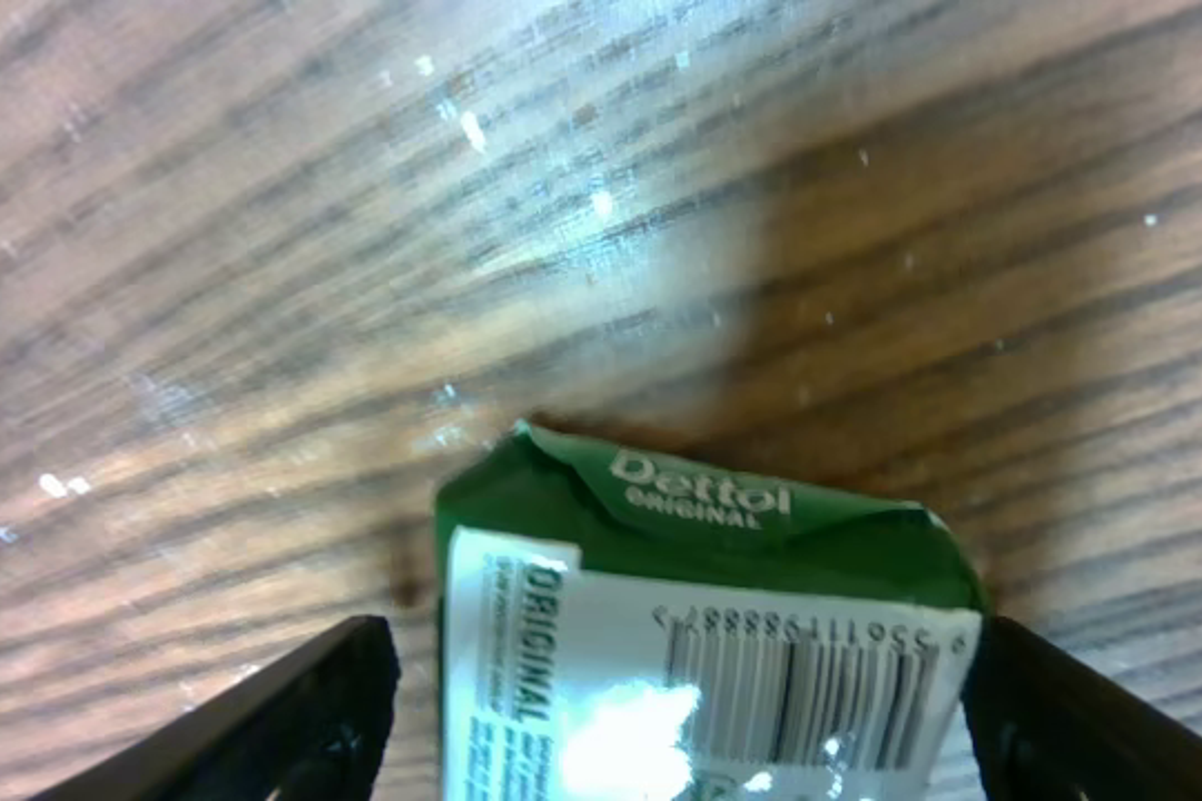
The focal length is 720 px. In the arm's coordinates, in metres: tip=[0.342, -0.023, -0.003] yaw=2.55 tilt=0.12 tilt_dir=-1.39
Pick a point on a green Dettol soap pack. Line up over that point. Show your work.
Green Dettol soap pack: pixel (708, 635)
Spot straight below the gripper: (666, 662)
Error right in the image: about 0.005 m
Error up in the image: about 0.017 m
Image right, in the arm's axes = (cos(yaw), sin(yaw)) = (cos(2.55), sin(2.55)) = (-0.830, 0.558)
Image up, in the arm's axes = (-sin(yaw), cos(yaw)) = (-0.558, -0.830)
Move = error right * image right + error up * image up = 0.005 * (-0.830, 0.558) + 0.017 * (-0.558, -0.830) = (-0.014, -0.011) m
New position = tip + move = (0.342, -0.023) + (-0.014, -0.011) = (0.328, -0.034) m
Length of the move = sqrt((-0.014)^2 + (-0.011)^2) = 0.018 m
Lined up already (within 0.02 m)? 0.018 < 0.02, so yes
